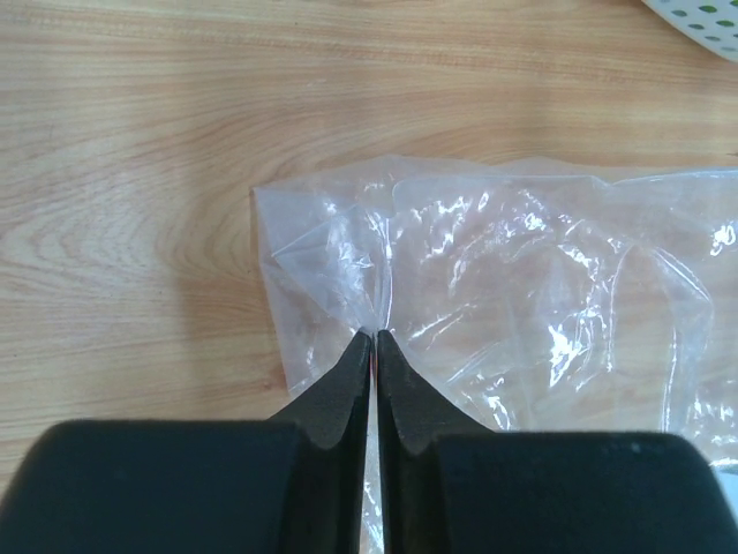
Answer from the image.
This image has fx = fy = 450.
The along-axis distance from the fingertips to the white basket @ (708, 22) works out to 10 centimeters.
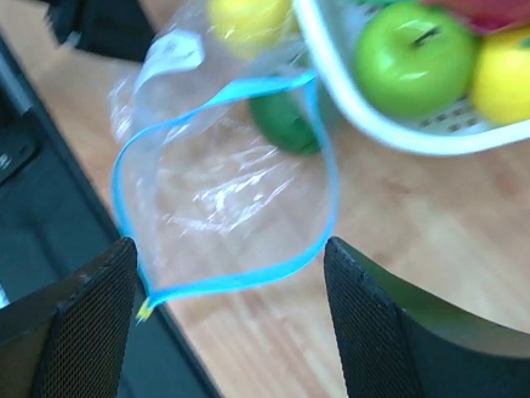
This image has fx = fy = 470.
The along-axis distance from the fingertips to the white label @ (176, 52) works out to 19 centimeters.
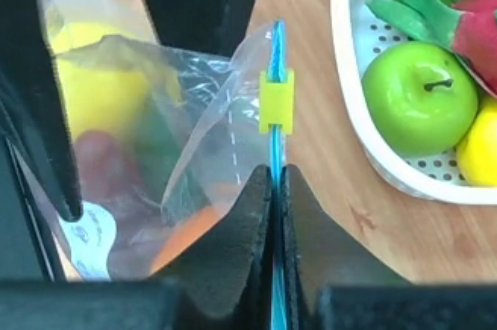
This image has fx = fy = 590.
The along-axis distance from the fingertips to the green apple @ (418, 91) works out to 18 centimeters.
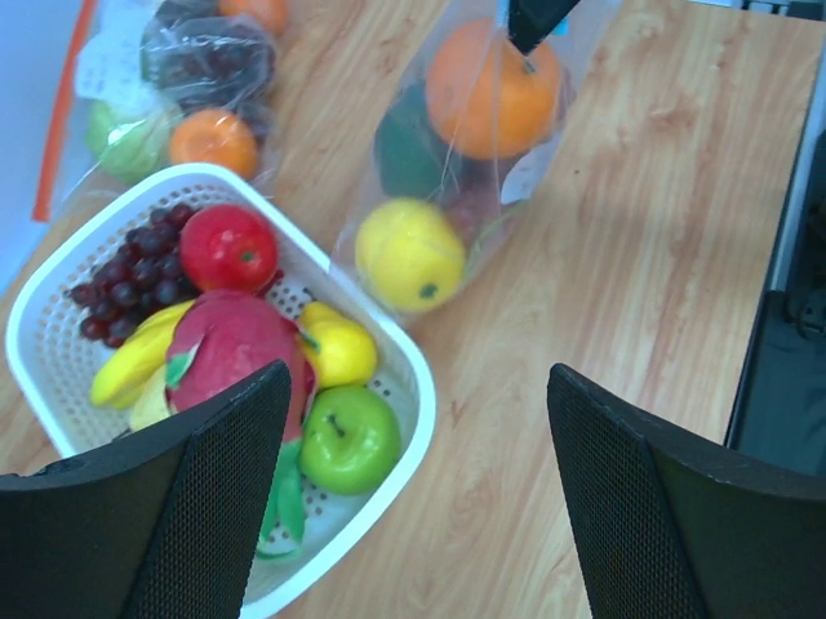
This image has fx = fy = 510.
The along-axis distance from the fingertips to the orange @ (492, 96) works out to 17 centimeters.
